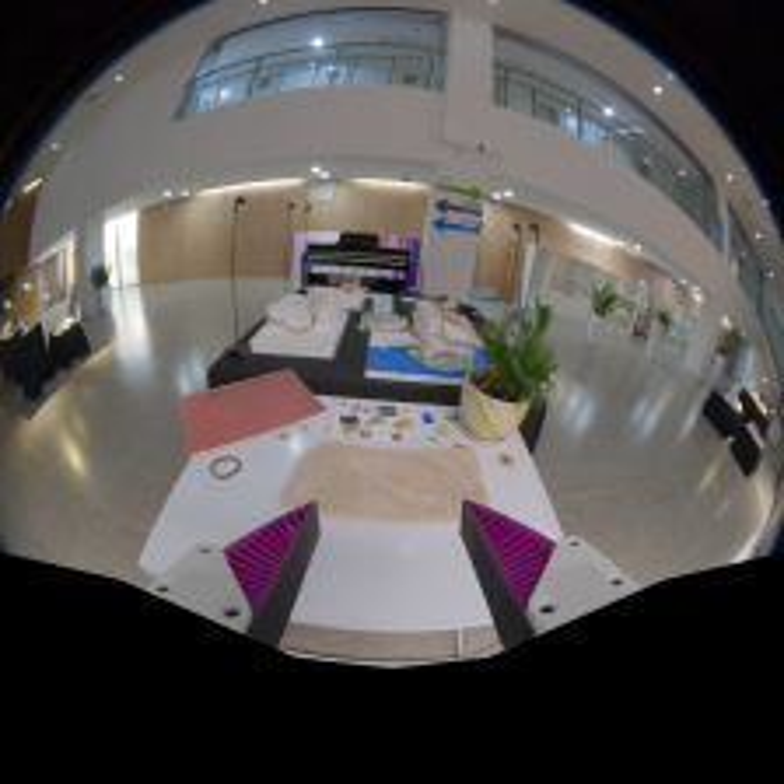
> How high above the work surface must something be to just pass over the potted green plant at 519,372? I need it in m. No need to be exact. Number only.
0.30
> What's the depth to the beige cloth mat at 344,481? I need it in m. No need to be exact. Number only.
0.60
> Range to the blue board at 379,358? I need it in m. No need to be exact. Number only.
1.08
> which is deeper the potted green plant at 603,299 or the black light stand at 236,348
potted green plant
